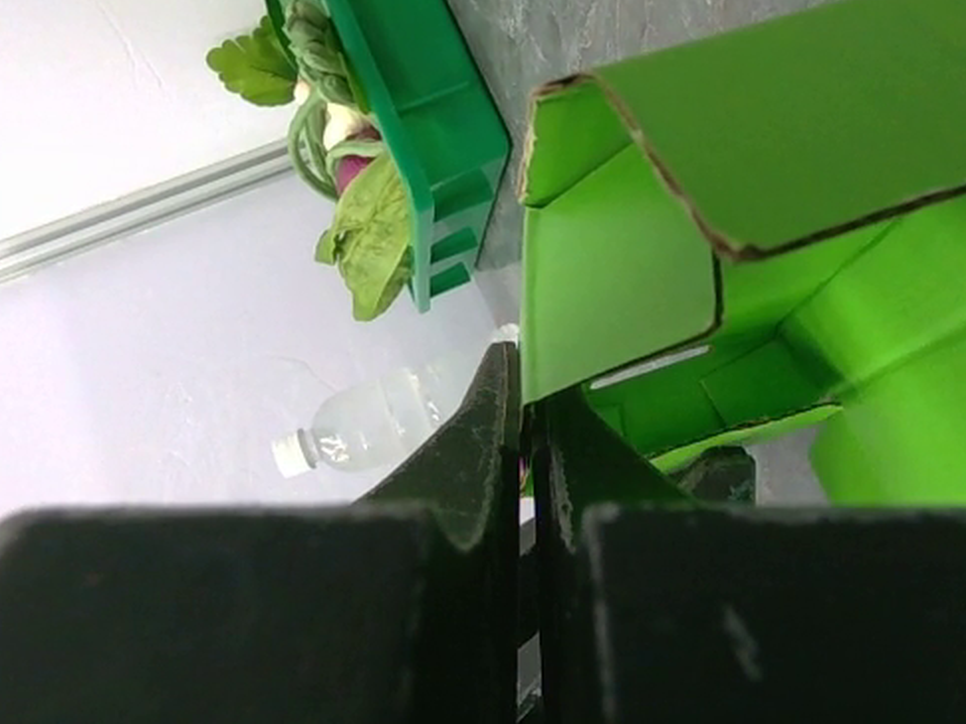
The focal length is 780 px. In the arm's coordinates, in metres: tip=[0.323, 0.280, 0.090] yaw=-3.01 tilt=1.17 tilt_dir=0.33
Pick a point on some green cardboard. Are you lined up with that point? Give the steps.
Green cardboard: pixel (830, 199)
Spot straight below the gripper: (793, 254)
Error right in the image: about 0.030 m
Error up in the image: about 0.088 m
Image right, in the arm's axes = (cos(yaw), sin(yaw)) = (cos(-3.01), sin(-3.01)) = (-0.991, -0.131)
Image up, in the arm's axes = (-sin(yaw), cos(yaw)) = (0.131, -0.991)
Move = error right * image right + error up * image up = 0.030 * (-0.991, -0.131) + 0.088 * (0.131, -0.991) = (-0.018, -0.091) m
Target = tip + move = (0.323, 0.280) + (-0.018, -0.091) = (0.305, 0.189) m
Distance to move = sqrt((-0.018)^2 + (-0.091)^2) = 0.093 m
Lined up (within 0.02 m)? 0.093 >= 0.02, so no
